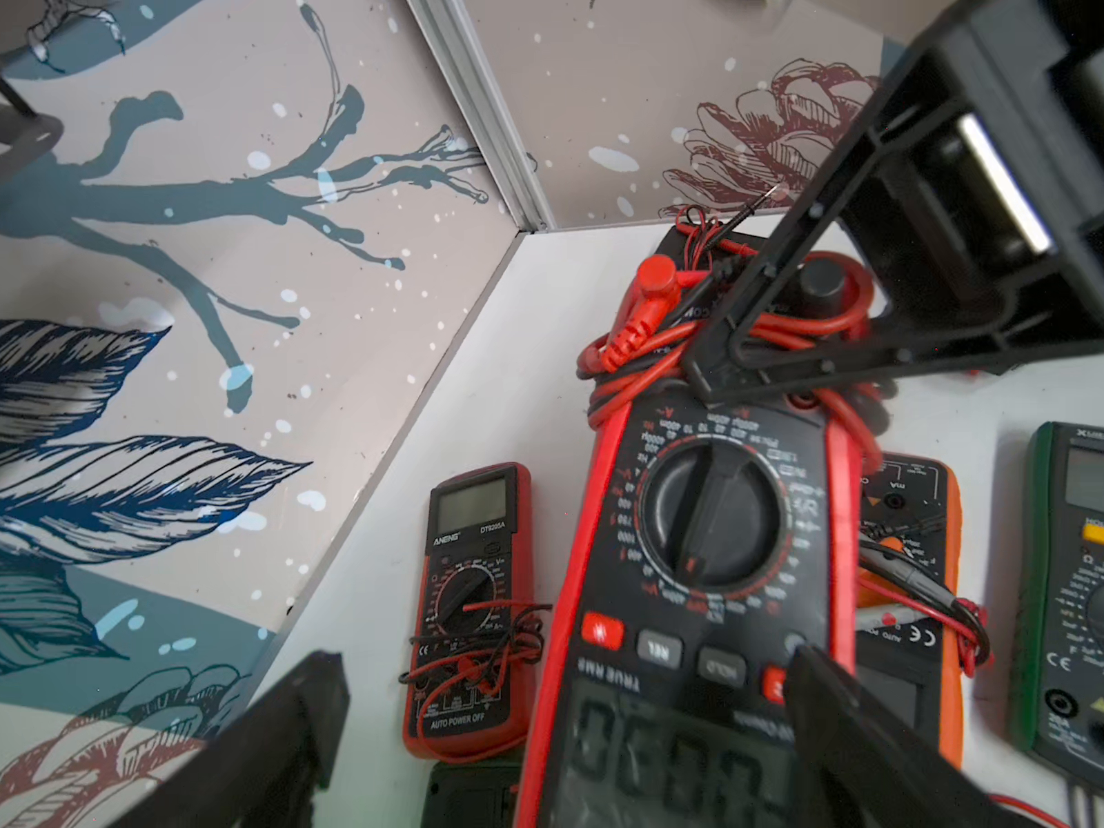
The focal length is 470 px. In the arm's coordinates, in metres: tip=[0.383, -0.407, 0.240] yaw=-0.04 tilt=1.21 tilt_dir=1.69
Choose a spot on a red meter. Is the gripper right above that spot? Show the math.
Red meter: at (470, 682)
Spot straight below the gripper: (614, 699)
Offset right in the picture ≈ -0.136 m
Offset up in the picture ≈ 0.042 m
Picture right, in the arm's axes = (cos(yaw), sin(yaw)) = (cos(-0.04), sin(-0.04)) = (0.999, -0.040)
Picture up, in the arm's axes = (-sin(yaw), cos(yaw)) = (0.040, 0.999)
Move = offset right × picture right + offset up × picture up = -0.136 × (0.999, -0.040) + 0.042 × (0.040, 0.999) = (-0.134, 0.047) m
New position = tip + move = (0.383, -0.407) + (-0.134, 0.047) = (0.249, -0.360) m
Length of the move = √((-0.134)² + 0.047²) = 0.142 m
Lined up (within 0.02 m)? 0.142 ≥ 0.02, so no
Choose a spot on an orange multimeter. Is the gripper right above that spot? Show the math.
Orange multimeter: at (907, 657)
Spot straight below the gripper: (614, 699)
Offset right in the picture ≈ 0.098 m
Offset up in the picture ≈ 0.034 m
Picture right, in the arm's axes = (cos(yaw), sin(yaw)) = (cos(-0.04), sin(-0.04)) = (0.999, -0.040)
Picture up, in the arm's axes = (-sin(yaw), cos(yaw)) = (0.040, 0.999)
Move = offset right × picture right + offset up × picture up = 0.098 × (0.999, -0.040) + 0.034 × (0.040, 0.999) = (0.099, 0.030) m
New position = tip + move = (0.383, -0.407) + (0.099, 0.030) = (0.482, -0.377) m
Length of the move = √(0.099² + 0.030²) = 0.103 m
Lined up (within 0.02 m)? 0.103 ≥ 0.02, so no
